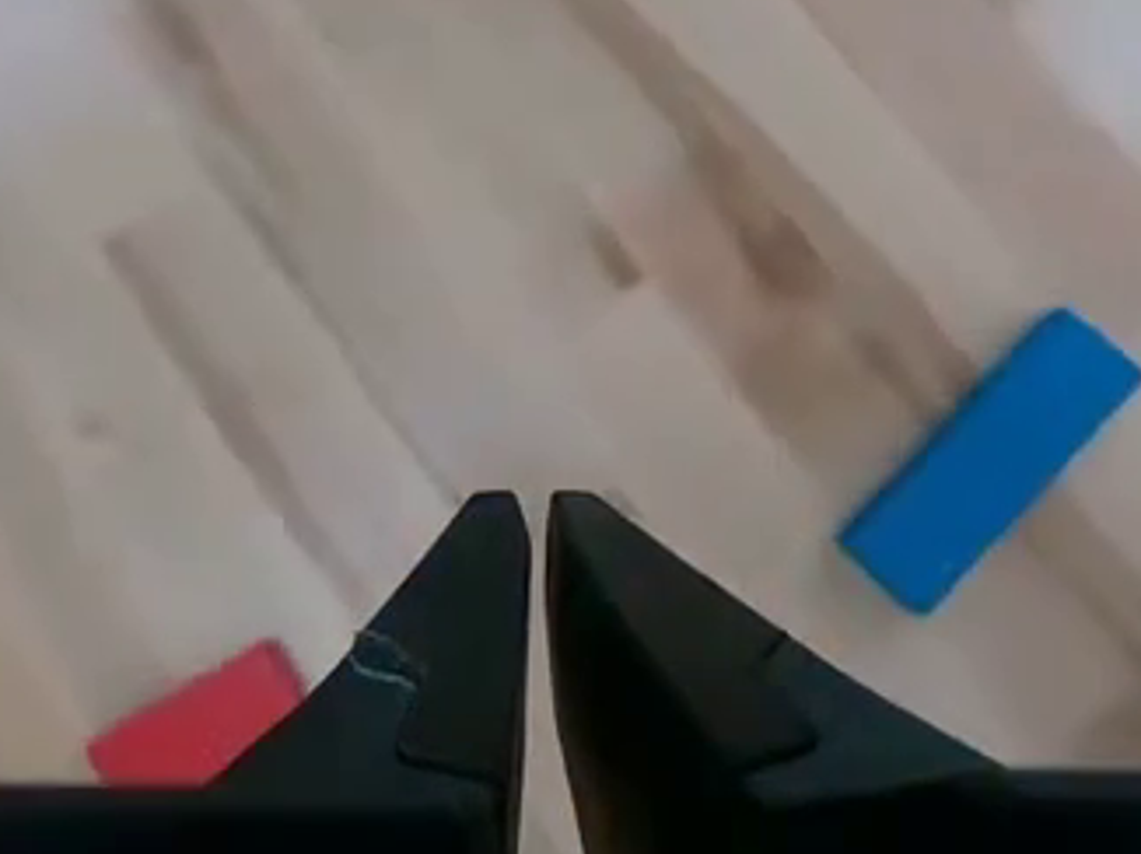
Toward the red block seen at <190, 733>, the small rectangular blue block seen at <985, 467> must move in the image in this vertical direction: down.
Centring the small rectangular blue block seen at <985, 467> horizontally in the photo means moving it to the left.
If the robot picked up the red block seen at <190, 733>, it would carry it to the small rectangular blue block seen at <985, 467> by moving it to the right in the frame.
